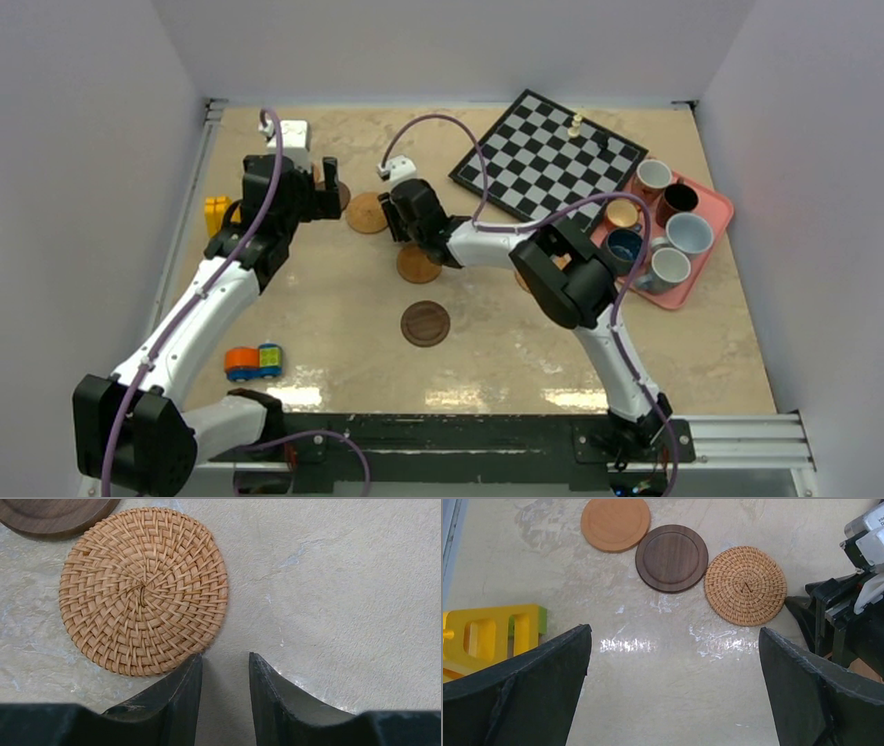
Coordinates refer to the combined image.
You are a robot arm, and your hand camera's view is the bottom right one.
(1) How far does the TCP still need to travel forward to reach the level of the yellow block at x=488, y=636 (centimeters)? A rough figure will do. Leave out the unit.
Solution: 5
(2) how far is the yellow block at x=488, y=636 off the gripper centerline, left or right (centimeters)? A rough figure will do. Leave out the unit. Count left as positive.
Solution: 16
